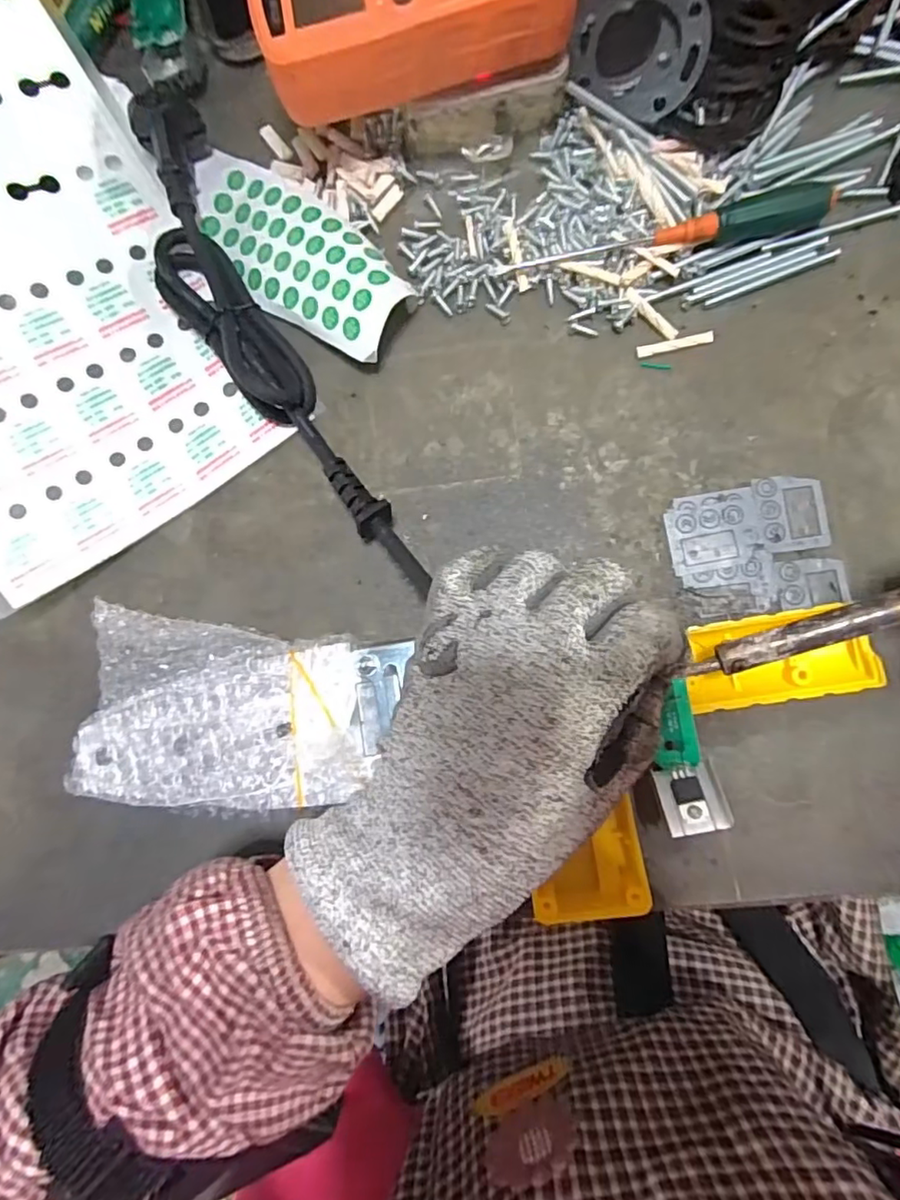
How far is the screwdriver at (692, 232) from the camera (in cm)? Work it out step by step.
Opposite edges: (501, 274), (839, 191)
Physical size parallel to the image plane ≈ 15.8 cm
Apparent size = √((839 − 501)² + (274 − 191)²) = 348 px
Focal length ≈ 570 px
Depth = focal length × physical size / apparent size = 570 × 15.8 / 348 = 25.9 cm
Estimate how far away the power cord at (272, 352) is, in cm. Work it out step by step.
Opposite edges: (164, 84), (426, 601)
Physical size parallel to the image plane ≈ 26.8 cm
Apparent size = √((426 − 164)² + (601 − 84)²) = 580 px
Depth = focal length × physical size / apparent size = 570 × 26.8 / 580 = 26.3 cm
